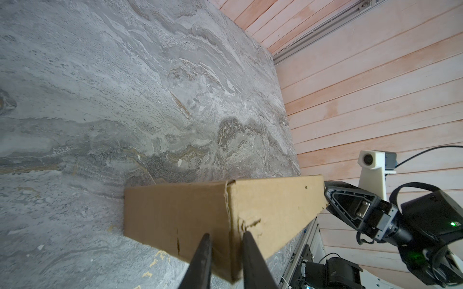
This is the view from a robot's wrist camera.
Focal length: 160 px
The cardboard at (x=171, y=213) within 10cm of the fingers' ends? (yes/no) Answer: yes
